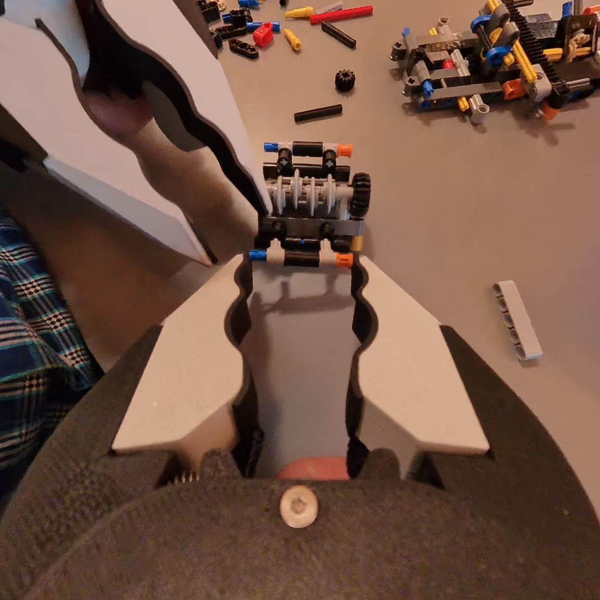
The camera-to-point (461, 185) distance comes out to eighteen centimetres.
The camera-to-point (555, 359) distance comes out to fifteen centimetres.
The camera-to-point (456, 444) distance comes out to six centimetres.
